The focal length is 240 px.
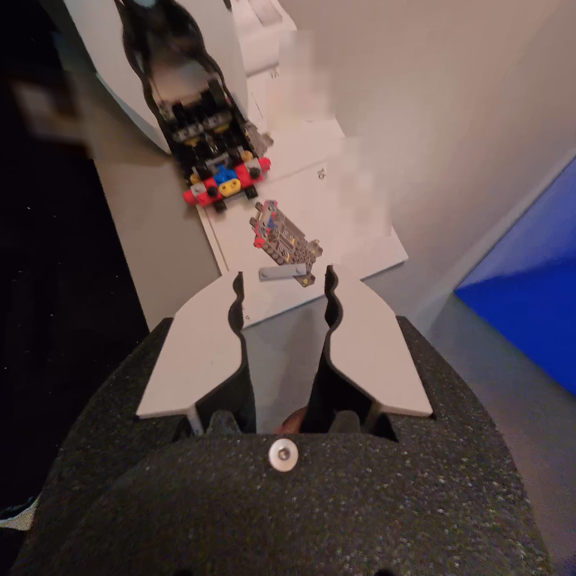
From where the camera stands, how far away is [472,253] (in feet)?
0.573

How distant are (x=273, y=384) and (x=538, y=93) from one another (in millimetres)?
305

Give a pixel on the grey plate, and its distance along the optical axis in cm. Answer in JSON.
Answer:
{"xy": [282, 271], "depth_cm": 17.2}

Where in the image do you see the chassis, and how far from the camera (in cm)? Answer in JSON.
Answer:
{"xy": [215, 149], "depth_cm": 17.8}

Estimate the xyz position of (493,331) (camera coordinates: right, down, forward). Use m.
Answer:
(0.141, 0.030, 0.166)

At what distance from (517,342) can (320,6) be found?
12.15 inches

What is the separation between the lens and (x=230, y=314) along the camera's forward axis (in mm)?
94

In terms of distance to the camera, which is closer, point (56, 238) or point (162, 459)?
point (162, 459)

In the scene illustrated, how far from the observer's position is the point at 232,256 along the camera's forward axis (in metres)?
0.177

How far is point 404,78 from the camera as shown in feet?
0.647

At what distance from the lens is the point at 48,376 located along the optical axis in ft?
0.625

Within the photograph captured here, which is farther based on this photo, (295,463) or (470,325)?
(470,325)

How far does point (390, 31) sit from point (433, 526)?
0.311 m

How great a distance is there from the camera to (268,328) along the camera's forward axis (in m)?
0.170

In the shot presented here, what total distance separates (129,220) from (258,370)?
149mm

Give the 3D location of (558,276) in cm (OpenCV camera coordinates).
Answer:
(10.5, -0.5, 9.3)

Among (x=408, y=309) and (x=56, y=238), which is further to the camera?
(x=56, y=238)

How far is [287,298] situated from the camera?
171 millimetres

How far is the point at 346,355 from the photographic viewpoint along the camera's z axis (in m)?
0.076
